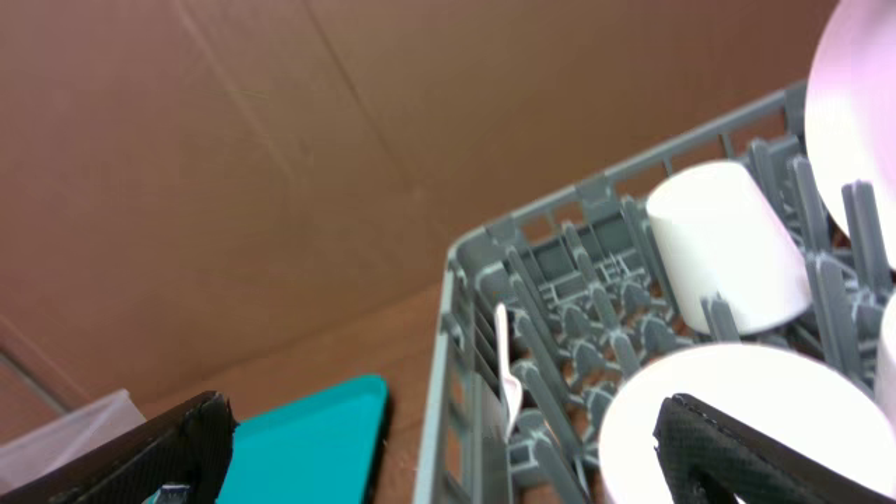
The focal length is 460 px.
Operator: In this image, is the white fork near 511,387 less than 8 in from the tips of the fingers?
Options: No | Yes
Robot: No
